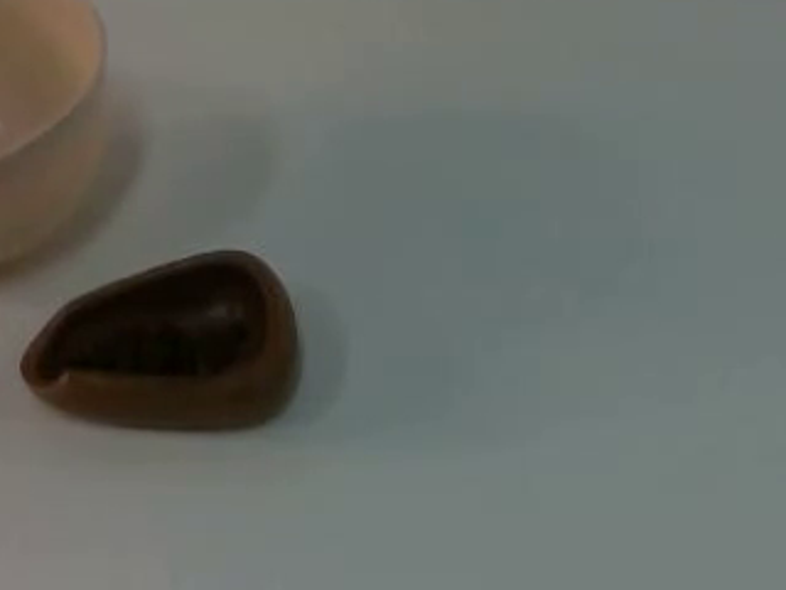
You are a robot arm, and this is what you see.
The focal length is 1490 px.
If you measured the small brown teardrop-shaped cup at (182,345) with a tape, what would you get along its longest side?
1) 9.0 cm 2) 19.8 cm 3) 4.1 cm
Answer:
1
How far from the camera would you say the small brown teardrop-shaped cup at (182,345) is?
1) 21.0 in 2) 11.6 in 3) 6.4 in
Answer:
1
